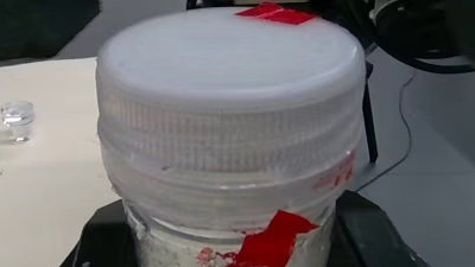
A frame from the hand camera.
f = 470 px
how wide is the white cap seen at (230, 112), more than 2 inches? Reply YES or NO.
NO
